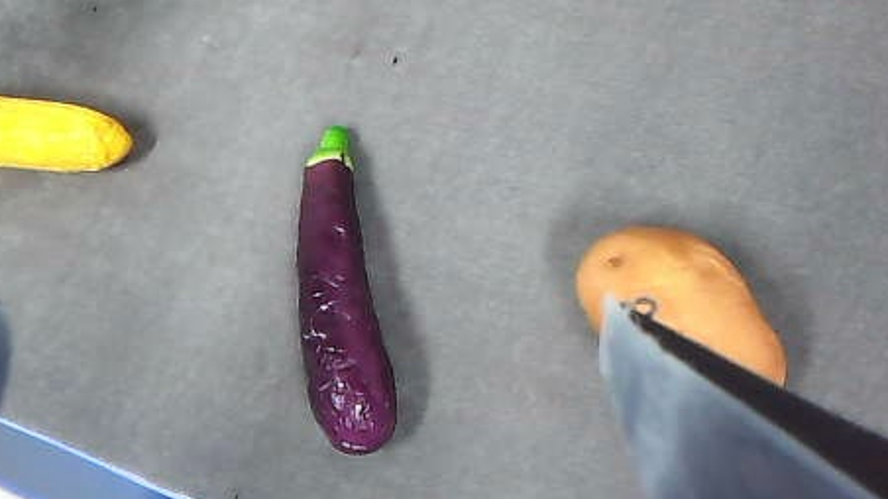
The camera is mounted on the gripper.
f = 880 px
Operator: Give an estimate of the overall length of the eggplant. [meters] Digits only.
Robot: 0.152
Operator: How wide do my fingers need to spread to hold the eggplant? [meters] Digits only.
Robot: 0.036
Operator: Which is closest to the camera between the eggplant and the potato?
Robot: potato
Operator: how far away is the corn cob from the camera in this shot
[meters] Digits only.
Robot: 0.505
